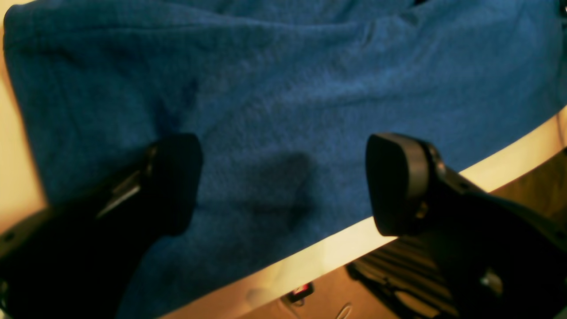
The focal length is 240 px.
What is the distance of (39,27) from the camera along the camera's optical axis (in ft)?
0.281

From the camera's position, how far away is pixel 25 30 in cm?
8.5

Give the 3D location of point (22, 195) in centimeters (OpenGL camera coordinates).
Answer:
(-9.9, -1.3, -8.8)

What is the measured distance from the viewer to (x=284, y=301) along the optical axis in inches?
36.93

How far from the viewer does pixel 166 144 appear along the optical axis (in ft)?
0.248

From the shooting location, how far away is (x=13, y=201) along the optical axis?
0.281ft

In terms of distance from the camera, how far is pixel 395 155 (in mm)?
76

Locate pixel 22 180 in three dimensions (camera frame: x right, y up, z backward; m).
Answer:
(-0.099, -0.007, -0.087)

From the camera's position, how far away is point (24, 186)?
0.088 metres

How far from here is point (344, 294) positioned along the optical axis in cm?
103.2

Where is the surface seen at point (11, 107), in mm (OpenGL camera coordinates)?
(-103, 20, -87)

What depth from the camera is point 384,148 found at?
0.270ft
